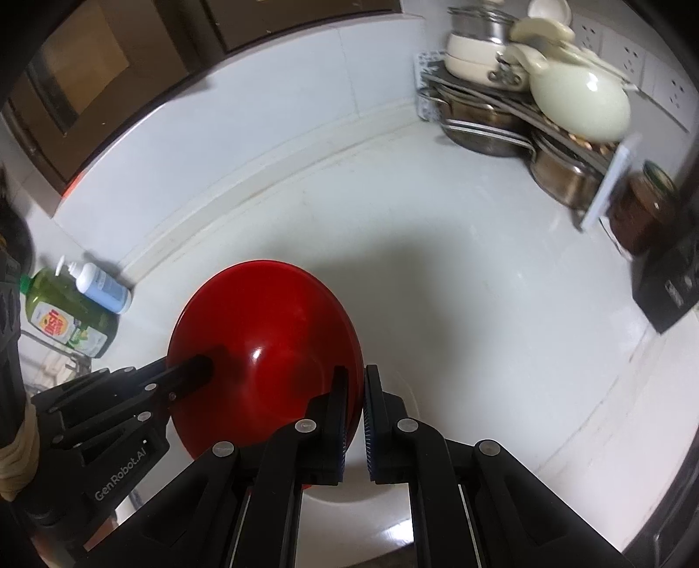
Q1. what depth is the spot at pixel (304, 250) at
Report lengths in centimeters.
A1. 36.0 centimeters

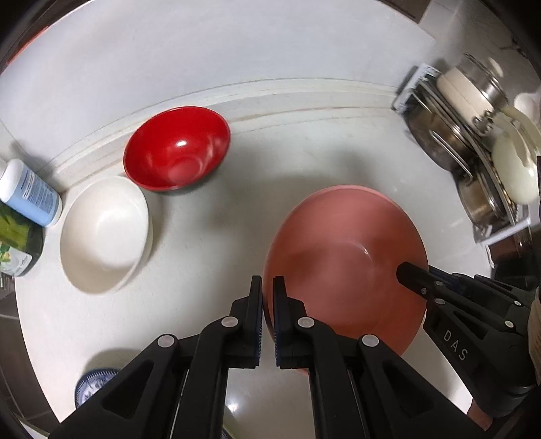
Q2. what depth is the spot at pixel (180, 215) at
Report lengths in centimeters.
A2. 22.7 centimeters

